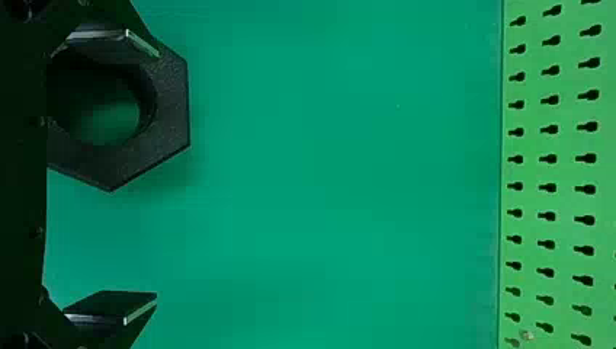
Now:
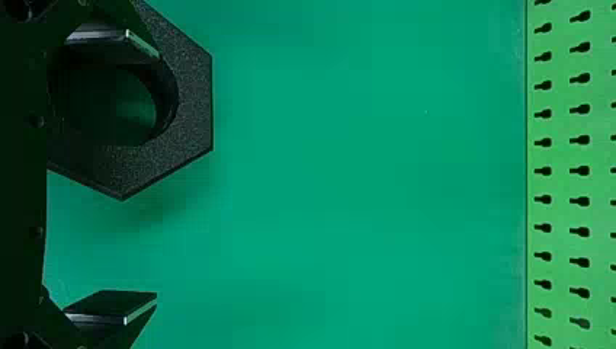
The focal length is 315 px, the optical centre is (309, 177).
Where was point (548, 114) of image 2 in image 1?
[521, 105]
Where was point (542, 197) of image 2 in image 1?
[514, 183]
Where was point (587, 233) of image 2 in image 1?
[554, 217]
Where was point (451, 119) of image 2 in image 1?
[429, 110]
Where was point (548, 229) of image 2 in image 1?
[519, 214]
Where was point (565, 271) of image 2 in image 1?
[534, 253]
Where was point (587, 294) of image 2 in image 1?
[552, 273]
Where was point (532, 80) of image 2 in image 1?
[507, 72]
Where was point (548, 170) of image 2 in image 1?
[520, 159]
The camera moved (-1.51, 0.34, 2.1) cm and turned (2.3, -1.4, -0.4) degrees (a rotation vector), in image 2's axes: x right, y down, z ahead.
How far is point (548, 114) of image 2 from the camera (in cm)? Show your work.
Same point in image 1: (521, 105)
Lens distortion: small
Corrected for the turn = (521, 105) rotated by (-2.3, 1.4, 0.4) degrees = (531, 119)
Disparity in x = 531 - 548 = -17 px
Pixels from centre = 531 - 309 = 222 px
Depth = (focal length · move right - pixels from centre · move ahead) / disparity = (315 · (-1.51) - 222 · 2.1) / (-17) = (-475.65 - 466.2) / (-17) = -941.85 / (-17) = 55.4 cm
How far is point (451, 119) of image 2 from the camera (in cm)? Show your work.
Same point in image 1: (429, 110)
Lens distortion: small
Corrected for the turn = (429, 110) rotated by (-2.3, 1.4, 0.4) degrees = (437, 123)
Disparity in x = 437 - 451 = -14 px
Pixels from centre = 437 - 309 = 128 px
Depth = (focal length · move right - pixels from centre · move ahead) / disparity = (315 · (-1.51) - 128 · 2.1) / (-14) = (-475.65 - 268.8) / (-14) = -744.45 / (-14) = 53.2 cm
